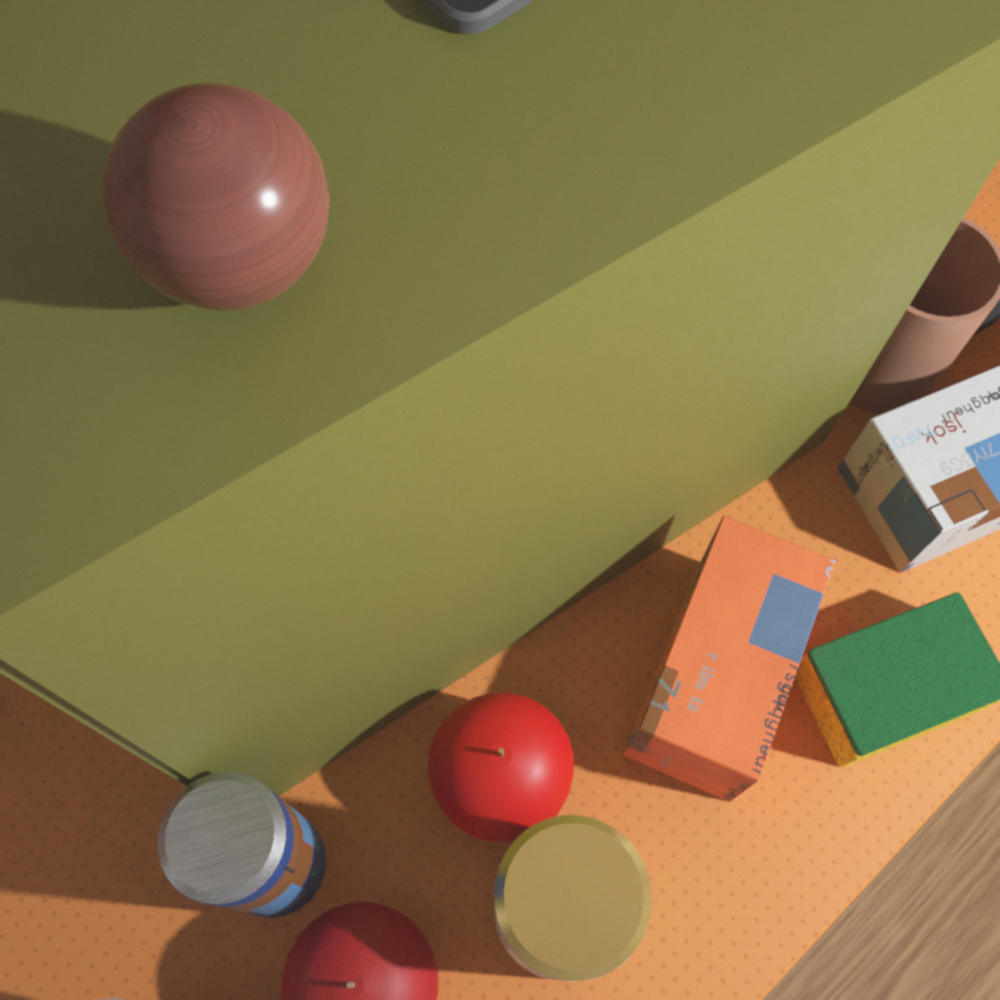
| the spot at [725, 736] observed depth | 21.8 inches. |
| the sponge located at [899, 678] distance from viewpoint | 23.5 inches. |
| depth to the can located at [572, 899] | 18.8 inches. |
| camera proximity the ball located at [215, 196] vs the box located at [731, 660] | The ball. |
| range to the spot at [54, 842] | 23.8 inches. |
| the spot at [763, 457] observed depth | 24.9 inches. |
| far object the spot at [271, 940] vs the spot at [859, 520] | The spot at [859, 520]. |
